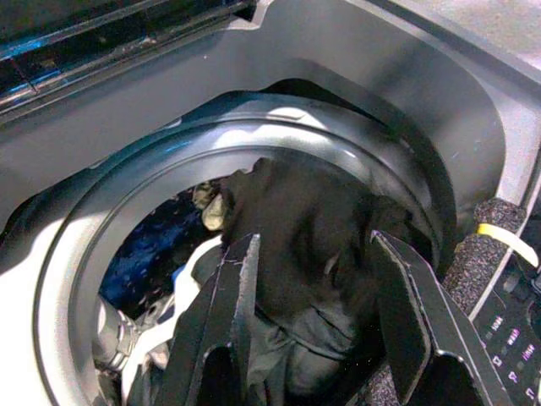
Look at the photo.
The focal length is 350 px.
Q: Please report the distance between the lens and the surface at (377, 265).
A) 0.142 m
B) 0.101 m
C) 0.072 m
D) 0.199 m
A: B
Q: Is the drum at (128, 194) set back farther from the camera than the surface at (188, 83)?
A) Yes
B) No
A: A
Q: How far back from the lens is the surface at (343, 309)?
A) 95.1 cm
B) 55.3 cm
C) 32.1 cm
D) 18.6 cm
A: C
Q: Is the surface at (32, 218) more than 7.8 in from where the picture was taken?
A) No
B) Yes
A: B
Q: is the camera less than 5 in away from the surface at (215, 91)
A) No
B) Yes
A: A
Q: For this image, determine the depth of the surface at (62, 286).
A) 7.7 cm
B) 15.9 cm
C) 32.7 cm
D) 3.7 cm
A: C
